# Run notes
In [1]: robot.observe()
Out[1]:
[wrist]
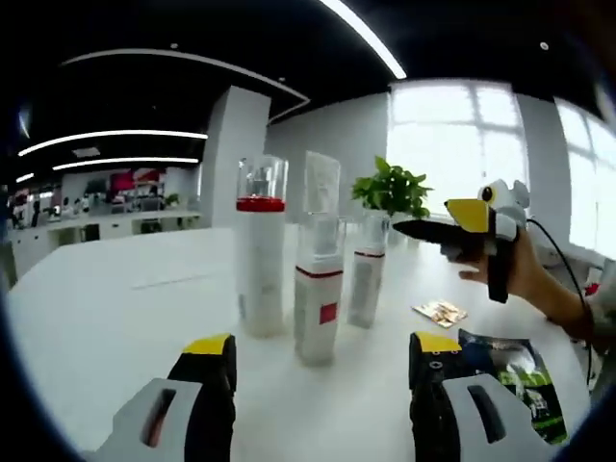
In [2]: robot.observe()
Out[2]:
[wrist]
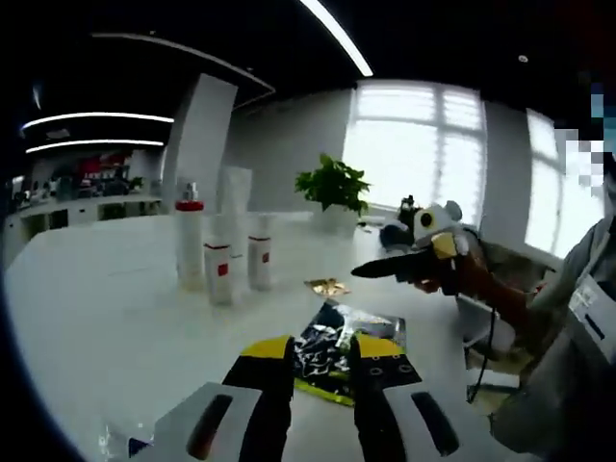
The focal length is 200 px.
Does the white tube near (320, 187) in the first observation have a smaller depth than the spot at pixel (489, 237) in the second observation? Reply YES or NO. YES
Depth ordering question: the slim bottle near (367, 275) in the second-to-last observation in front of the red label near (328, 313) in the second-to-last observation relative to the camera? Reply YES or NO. NO
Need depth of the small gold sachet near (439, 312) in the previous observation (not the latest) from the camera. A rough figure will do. 23 cm
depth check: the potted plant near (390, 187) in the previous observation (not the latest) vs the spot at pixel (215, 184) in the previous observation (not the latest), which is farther the spot at pixel (215, 184) in the previous observation (not the latest)
